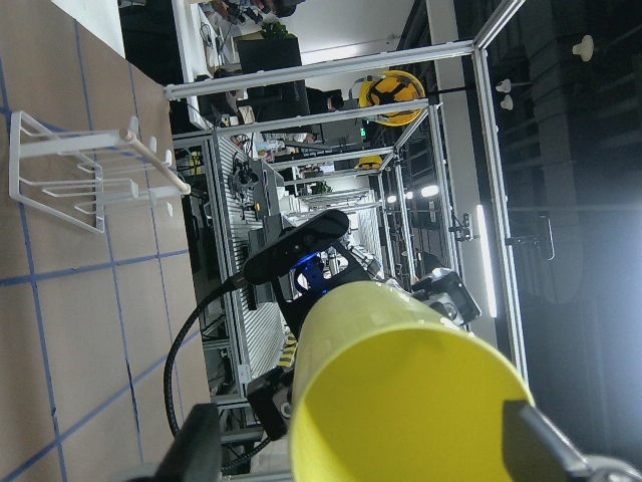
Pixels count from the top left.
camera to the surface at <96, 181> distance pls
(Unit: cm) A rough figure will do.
86 centimetres
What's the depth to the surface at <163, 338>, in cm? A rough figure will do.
110 centimetres
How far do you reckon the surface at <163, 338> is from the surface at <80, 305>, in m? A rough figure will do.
0.35 metres
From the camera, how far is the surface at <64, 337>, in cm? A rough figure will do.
72 centimetres
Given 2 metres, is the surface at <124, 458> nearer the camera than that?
yes
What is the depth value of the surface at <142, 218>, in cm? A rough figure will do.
108 centimetres
